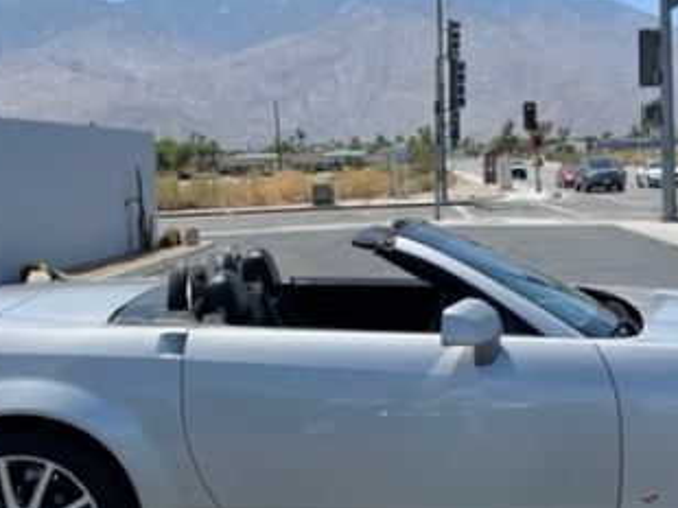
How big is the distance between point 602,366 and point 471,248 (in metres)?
0.95

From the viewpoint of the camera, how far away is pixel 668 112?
24.6 m

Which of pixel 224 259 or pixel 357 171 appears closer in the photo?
pixel 224 259

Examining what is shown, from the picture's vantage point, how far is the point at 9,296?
4.64m

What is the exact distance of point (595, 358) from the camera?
372cm

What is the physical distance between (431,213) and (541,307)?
3213 centimetres

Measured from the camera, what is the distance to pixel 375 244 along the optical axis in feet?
14.3

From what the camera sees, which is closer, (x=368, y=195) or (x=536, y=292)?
(x=536, y=292)

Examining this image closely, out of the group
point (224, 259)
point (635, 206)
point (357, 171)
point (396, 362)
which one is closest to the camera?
point (396, 362)

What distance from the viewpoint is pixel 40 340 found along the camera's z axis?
3.94m

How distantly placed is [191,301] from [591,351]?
1551 millimetres

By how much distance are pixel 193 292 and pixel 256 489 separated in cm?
92

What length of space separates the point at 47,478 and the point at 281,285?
59.9 inches

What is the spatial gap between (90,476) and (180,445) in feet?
1.06

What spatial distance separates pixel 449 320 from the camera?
11.9 feet

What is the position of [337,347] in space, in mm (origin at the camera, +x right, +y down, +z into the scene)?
(-2, 317, 3808)

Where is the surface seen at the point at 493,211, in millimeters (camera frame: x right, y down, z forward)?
(5108, -1408, 36075)

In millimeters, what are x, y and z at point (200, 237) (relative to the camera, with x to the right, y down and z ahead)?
(-3301, -407, 26515)

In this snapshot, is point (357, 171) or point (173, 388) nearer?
point (173, 388)

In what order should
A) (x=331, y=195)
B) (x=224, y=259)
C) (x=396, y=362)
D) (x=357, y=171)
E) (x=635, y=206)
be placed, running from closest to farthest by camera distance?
1. (x=396, y=362)
2. (x=224, y=259)
3. (x=635, y=206)
4. (x=331, y=195)
5. (x=357, y=171)

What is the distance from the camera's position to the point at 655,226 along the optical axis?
912 inches

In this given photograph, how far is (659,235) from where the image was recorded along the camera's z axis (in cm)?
2071

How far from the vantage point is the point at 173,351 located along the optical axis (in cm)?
385
